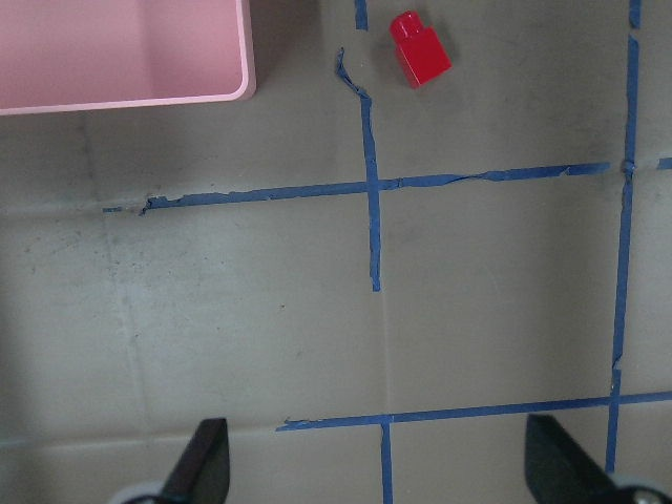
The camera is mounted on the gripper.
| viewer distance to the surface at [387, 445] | 51 cm |
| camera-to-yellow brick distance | not found |
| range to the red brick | 39 cm |
